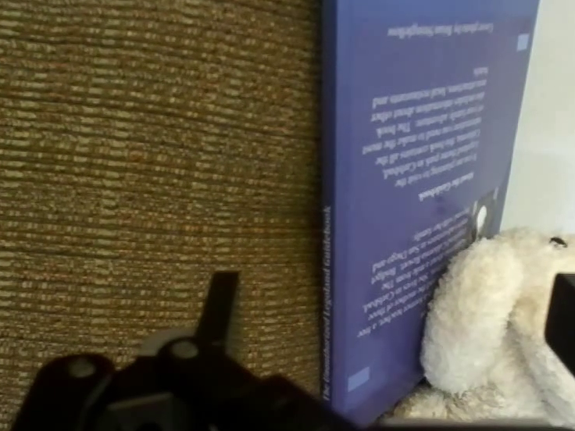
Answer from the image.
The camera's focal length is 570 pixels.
**Judge whether the white plush toy at (483,323) lies more than 10 cm away from the camera. (yes/no)**
yes

**Judge whether the spot at pixel (529,397) lies more than 12 cm away from the camera. (yes/no)**
yes

**Judge whether the spot at pixel (73,334) lies more than 30 cm away from the camera. (yes/no)**
no

**Judge whether the spot at pixel (80,327) lies more than 40 cm away from the camera. (yes/no)**
no

**Judge whether the spot at pixel (465,308) lies more than 20 cm away from the camera. (yes/no)**
yes

